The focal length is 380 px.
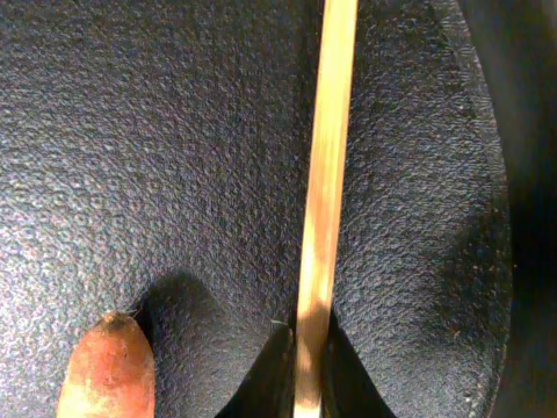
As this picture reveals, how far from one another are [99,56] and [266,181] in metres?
0.045

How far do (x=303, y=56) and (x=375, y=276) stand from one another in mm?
53

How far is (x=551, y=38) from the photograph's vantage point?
2.42 inches

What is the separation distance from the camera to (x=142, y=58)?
83 mm

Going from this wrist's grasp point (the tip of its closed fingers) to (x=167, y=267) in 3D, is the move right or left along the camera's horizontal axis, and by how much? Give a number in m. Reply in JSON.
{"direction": "left", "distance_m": 0.033}

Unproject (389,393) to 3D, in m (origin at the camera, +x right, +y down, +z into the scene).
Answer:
(0.029, 0.049, 0.098)

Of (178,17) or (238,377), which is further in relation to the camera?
(238,377)

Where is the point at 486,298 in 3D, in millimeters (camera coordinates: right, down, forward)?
(50, 22, 87)

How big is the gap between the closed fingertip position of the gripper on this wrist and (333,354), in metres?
0.019

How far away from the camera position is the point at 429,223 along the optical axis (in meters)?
0.085

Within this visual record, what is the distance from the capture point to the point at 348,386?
0.064m

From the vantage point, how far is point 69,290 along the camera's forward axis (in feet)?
0.324

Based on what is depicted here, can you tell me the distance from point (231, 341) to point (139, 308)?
0.082 feet

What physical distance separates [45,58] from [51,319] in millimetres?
64

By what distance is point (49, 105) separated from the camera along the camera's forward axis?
87 millimetres

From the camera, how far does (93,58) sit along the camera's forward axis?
0.274ft

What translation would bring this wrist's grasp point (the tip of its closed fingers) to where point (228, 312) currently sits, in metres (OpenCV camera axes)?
(-0.019, -0.008, 0.002)

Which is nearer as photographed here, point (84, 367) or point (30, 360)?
point (84, 367)

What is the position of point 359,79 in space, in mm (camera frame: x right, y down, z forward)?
(17, -27, 79)

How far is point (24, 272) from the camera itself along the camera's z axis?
9.8 cm

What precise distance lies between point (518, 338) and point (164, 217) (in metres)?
0.088

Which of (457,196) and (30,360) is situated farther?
(30,360)

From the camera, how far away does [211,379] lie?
0.102 m

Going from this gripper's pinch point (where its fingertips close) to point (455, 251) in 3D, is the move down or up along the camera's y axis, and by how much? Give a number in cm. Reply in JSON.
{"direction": "up", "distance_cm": 2.5}
